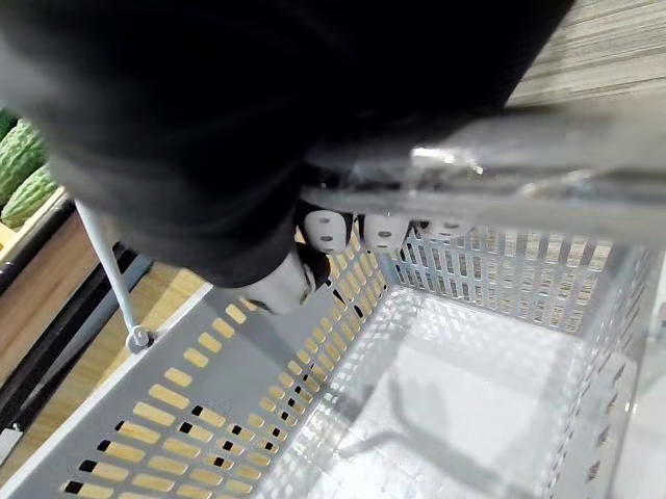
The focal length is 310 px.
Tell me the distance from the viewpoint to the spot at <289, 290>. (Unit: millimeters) 99 mm
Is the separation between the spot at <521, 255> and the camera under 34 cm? yep
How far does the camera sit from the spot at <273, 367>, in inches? 10.2 in
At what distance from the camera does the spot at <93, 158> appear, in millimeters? 50 mm
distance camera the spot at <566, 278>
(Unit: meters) 0.238 m
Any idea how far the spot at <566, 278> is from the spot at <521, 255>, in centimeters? 3.5 cm
